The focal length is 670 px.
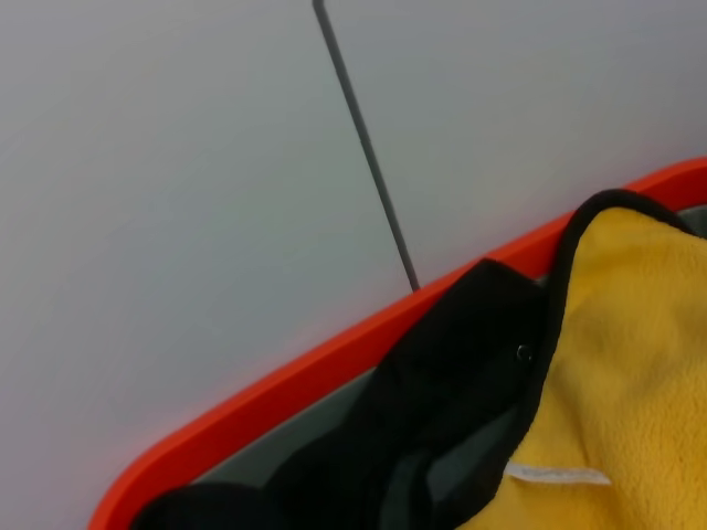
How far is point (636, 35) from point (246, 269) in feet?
0.952

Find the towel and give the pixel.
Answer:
(629,387)

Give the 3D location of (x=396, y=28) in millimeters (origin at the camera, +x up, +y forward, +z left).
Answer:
(131, 369, -27)

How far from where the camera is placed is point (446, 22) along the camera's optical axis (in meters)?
0.379

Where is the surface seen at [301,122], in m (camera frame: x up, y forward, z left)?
(0.080, 0.369, 0.025)

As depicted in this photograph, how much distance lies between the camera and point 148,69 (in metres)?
0.327

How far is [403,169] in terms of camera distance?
1.343 feet

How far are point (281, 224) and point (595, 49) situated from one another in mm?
229

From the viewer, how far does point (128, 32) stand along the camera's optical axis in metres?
0.317

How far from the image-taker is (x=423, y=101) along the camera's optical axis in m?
0.395

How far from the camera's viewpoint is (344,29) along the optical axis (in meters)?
0.357

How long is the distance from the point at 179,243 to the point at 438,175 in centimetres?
16.4

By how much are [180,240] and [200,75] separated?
89 mm

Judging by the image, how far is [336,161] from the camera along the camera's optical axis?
0.388m

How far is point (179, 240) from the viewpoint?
1.212ft
